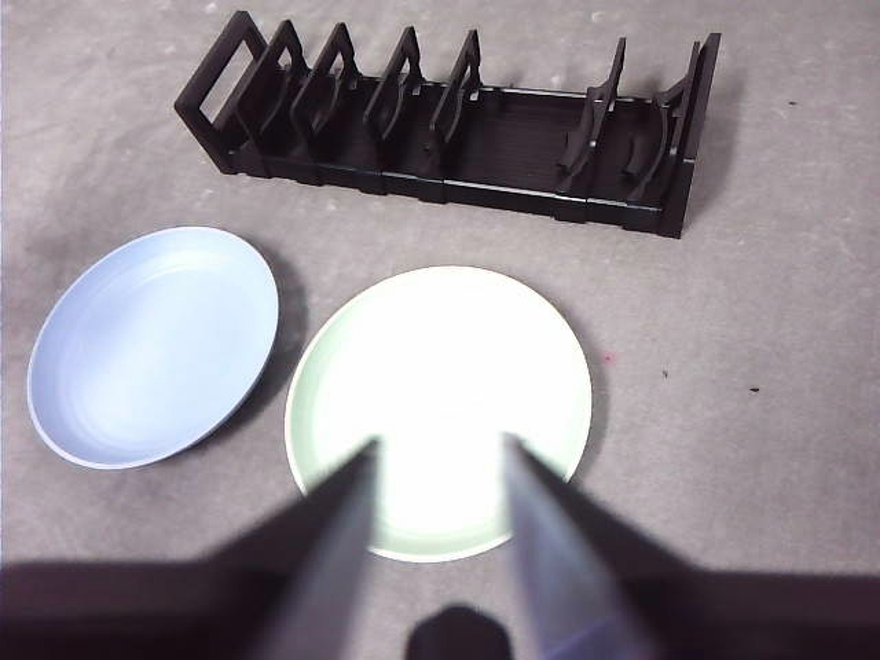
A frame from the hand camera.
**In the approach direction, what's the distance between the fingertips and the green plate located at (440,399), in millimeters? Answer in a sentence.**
The gripper's remaining advance to be level with the green plate located at (440,399) is 263mm.

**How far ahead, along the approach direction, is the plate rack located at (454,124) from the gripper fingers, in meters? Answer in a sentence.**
Along the tool axis, the plate rack located at (454,124) sits beyond the tool tip by 0.414m.

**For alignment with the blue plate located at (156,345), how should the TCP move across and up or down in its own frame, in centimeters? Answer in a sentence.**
The sideways and vertical offset from the gripper's axis to the blue plate located at (156,345) is 22.9cm to the left and 11.7cm down.

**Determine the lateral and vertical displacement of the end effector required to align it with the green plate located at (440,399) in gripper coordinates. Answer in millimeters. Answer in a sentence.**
To line the gripper up with the green plate located at (440,399) in its own frame, it should move 6mm to the left and 127mm down.

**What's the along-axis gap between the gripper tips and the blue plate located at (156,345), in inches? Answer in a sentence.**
The fingertips would draw even with the blue plate located at (156,345) after a forward move of 13.1in.

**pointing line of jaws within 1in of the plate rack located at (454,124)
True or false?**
false

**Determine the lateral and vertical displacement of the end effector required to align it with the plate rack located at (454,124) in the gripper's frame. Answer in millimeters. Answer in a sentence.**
The sideways and vertical offset from the gripper's axis to the plate rack located at (454,124) is 4mm to the right and 44mm up.

